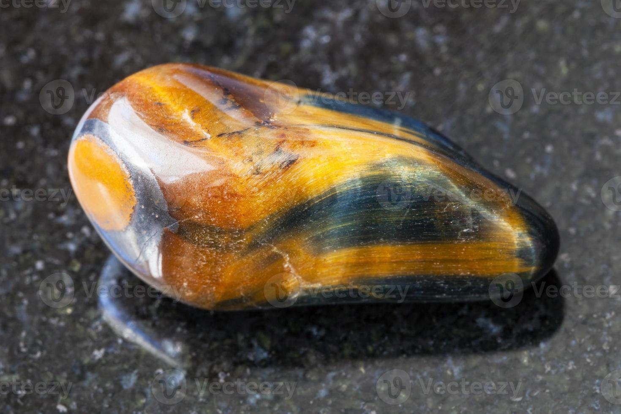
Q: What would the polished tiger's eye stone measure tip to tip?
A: ~1 in.
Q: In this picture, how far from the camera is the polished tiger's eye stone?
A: ~2 in.
